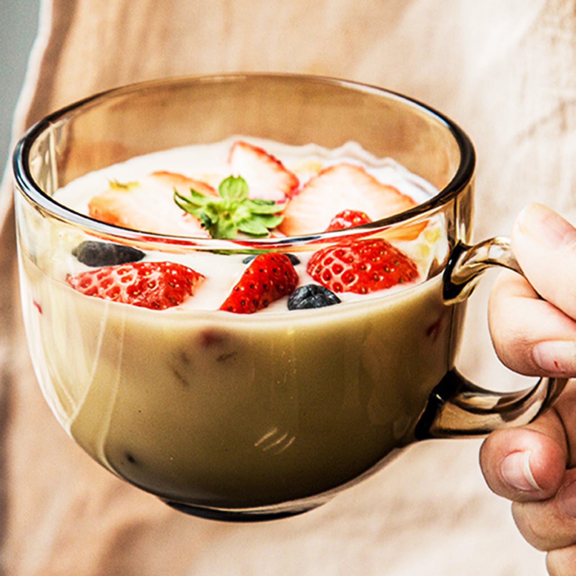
Question: Is the gap between the camera and the spot at (547, 337) smaller than 0.2m? (yes/no)
Answer: No

Question: I'd like the distance from the camera to the blueberry at (106, 253). Tell me briefly.
Answer: Close to 0.295m.

Question: how about the milky beverage at (238, 365), is it farther than 0.61m from the camera
(yes/no)
Answer: No

Question: How far away does the red strawberry at (340, 198) sit from the point where this was shot? Tell me briefly.
Answer: Around 0.369m.

Question: Less than 0.1m from the camera: is that where the strawberry half at (140, 284) is? (yes/no)
Answer: No

